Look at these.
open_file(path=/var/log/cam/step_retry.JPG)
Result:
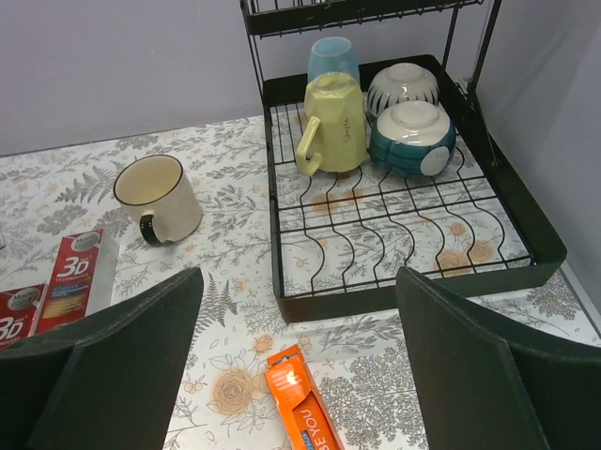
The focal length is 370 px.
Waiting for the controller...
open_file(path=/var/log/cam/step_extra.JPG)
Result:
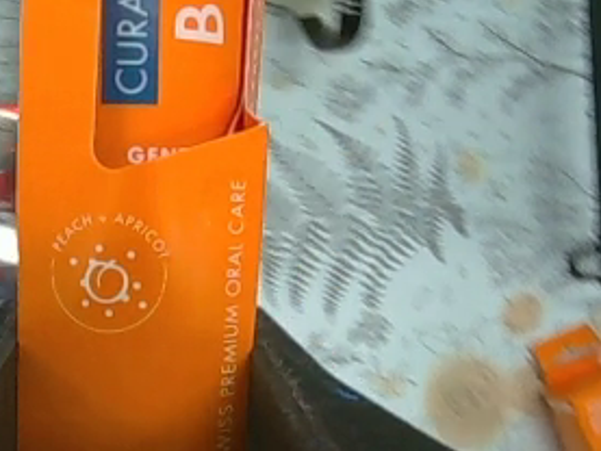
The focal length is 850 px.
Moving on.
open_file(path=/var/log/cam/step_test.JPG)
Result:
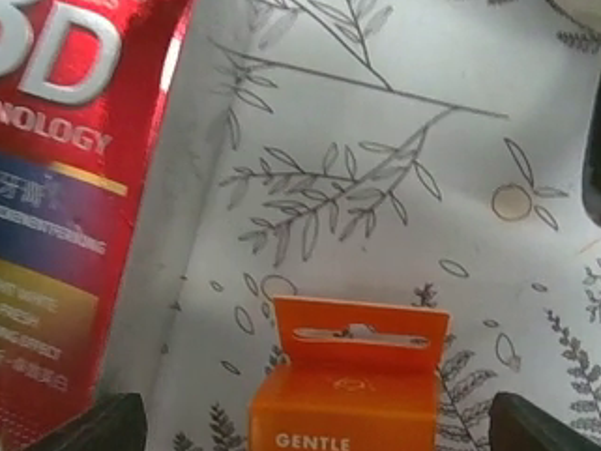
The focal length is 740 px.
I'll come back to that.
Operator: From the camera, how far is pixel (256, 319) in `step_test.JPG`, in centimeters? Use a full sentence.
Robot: Pixel (256, 319) in `step_test.JPG` has a depth from the camera of 17.2 cm.
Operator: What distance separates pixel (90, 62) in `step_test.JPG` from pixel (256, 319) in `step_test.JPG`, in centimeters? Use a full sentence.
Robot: Pixel (256, 319) in `step_test.JPG` lies at a distance from pixel (90, 62) in `step_test.JPG` of about 6.8 cm.
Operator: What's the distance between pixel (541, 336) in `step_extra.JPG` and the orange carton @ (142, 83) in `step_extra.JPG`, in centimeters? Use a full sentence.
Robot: Taking depth into account, pixel (541, 336) in `step_extra.JPG` and the orange carton @ (142, 83) in `step_extra.JPG` are 39.1 cm apart.
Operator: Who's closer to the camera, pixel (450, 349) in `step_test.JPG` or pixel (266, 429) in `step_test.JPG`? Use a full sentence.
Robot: Of pixel (266, 429) in `step_test.JPG` and pixel (450, 349) in `step_test.JPG`, the one nearer the lens is pixel (266, 429) in `step_test.JPG`.
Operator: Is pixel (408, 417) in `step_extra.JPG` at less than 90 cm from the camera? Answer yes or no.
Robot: yes
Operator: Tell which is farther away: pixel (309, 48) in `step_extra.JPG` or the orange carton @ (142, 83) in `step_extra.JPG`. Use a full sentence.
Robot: Of the two, pixel (309, 48) in `step_extra.JPG` and the orange carton @ (142, 83) in `step_extra.JPG`, the farther is pixel (309, 48) in `step_extra.JPG`.
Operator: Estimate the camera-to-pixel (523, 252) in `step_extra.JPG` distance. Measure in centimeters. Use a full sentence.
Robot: The distance between the lens and pixel (523, 252) in `step_extra.JPG` is 47.3 cm.
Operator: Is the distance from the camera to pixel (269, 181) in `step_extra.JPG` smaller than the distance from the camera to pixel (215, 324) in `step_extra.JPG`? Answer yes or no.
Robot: no
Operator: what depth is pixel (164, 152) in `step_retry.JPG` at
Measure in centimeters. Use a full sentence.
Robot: Looking through the camera, pixel (164, 152) in `step_retry.JPG` is about 62.9 cm away.
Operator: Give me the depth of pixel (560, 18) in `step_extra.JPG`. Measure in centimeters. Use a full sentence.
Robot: Measured from the camera, pixel (560, 18) in `step_extra.JPG` is 49.3 cm away.
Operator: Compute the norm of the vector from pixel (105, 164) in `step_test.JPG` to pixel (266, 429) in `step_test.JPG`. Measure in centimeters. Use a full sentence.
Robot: The vector from pixel (105, 164) in `step_test.JPG` to pixel (266, 429) in `step_test.JPG` has a length of 5.8 cm.
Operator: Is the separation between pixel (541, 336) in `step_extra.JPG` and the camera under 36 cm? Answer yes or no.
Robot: no
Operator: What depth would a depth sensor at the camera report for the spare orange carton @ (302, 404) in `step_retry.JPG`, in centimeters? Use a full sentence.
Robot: The camera is separated from the spare orange carton @ (302, 404) in `step_retry.JPG` by 33.8 cm.
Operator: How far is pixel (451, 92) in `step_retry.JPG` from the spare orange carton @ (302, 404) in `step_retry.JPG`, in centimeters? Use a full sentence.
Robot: The Euclidean distance from pixel (451, 92) in `step_retry.JPG` to the spare orange carton @ (302, 404) in `step_retry.JPG` measures 47.1 cm.
